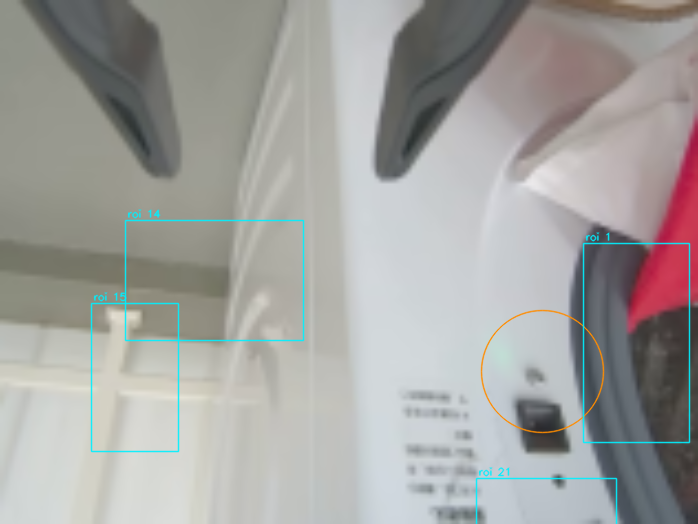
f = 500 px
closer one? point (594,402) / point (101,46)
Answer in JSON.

{"answer": "point (101,46)"}

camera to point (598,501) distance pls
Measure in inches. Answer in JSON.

{"answer_in": 9.6}

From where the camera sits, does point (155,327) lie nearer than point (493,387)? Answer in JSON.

{"answer": false}

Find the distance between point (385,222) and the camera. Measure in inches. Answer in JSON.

{"answer_in": 9.8}

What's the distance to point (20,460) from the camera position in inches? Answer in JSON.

{"answer_in": 40.3}

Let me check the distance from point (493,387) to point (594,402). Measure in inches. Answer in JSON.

{"answer_in": 2.4}

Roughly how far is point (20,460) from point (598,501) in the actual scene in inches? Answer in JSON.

{"answer_in": 46.2}

